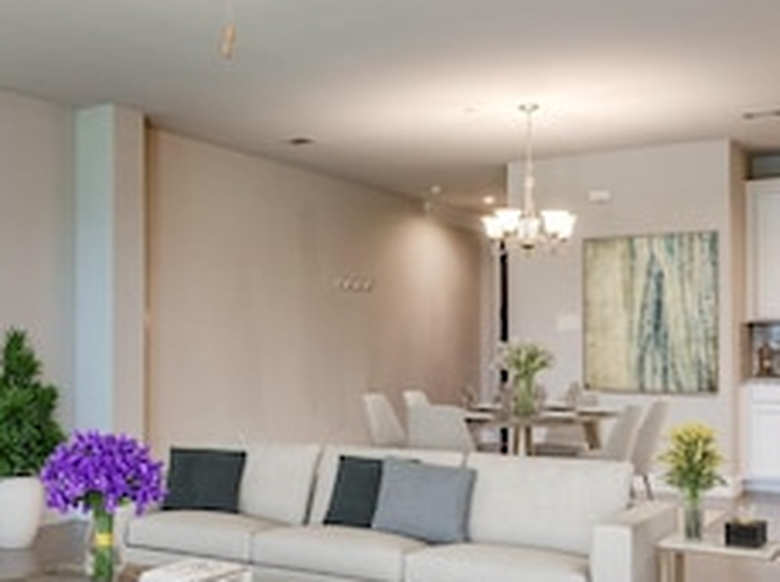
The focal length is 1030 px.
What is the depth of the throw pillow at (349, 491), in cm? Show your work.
Edges: (359, 456), (348, 528)
Actual size: about 34.8 cm
Apparent size = sqrt((359 - 348)^2 + (528 - 456)^2) = 73 px
Depth = focal length * actual size / apparent size = 1030 * 34.8 / 73 = 491.0 cm
